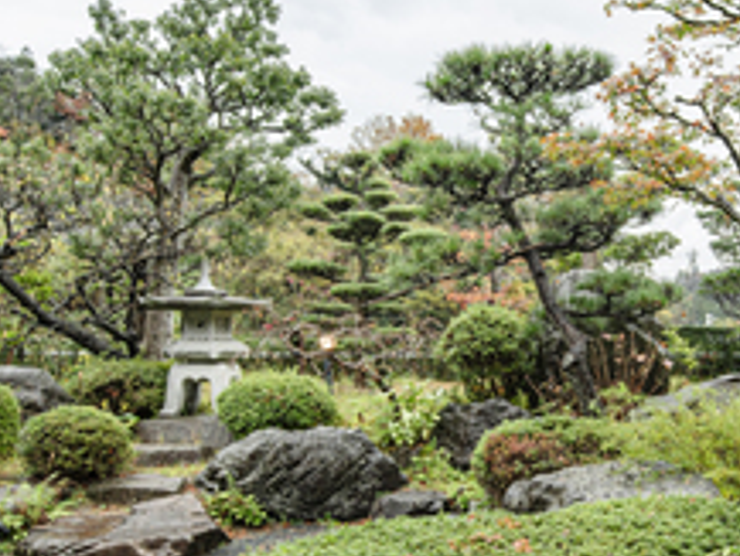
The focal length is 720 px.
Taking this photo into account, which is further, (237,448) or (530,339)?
(530,339)

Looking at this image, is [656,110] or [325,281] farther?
[325,281]

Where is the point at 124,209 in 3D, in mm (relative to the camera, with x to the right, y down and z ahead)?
(-2960, -895, 10478)

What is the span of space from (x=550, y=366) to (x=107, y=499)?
13.8ft

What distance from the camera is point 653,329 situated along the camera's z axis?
7.85 metres

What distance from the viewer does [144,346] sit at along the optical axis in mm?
10084

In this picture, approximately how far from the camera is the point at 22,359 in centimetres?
1077

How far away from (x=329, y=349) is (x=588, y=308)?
11.8 ft

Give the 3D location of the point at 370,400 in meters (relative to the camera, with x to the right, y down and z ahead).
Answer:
(0.17, 1.53, 9.20)

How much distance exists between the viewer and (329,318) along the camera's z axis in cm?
1250

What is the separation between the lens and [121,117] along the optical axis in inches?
378

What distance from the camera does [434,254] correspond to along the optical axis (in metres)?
7.28

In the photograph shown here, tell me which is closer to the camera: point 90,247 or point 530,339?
point 530,339

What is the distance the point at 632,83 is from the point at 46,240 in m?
7.92

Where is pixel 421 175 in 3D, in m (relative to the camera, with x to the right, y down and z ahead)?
(0.60, -0.97, 6.86)

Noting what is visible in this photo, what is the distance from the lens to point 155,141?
9.83 m

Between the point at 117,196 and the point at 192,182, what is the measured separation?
5.90 ft

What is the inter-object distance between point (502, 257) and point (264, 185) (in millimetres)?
4184

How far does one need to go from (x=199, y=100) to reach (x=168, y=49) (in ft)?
3.27

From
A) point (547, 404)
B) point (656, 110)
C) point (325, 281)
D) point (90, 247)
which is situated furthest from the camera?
point (325, 281)

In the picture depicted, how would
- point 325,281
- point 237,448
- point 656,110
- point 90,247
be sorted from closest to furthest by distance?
1. point 656,110
2. point 237,448
3. point 90,247
4. point 325,281

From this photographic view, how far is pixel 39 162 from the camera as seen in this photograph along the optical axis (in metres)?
10.4

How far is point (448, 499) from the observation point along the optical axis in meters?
5.28
